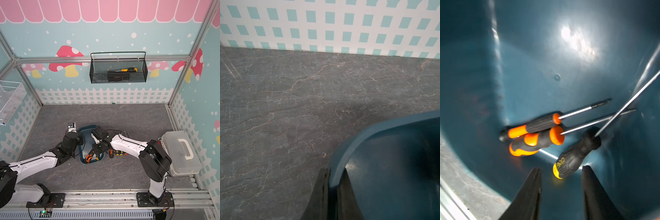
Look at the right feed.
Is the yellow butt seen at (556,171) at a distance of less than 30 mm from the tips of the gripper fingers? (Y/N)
N.
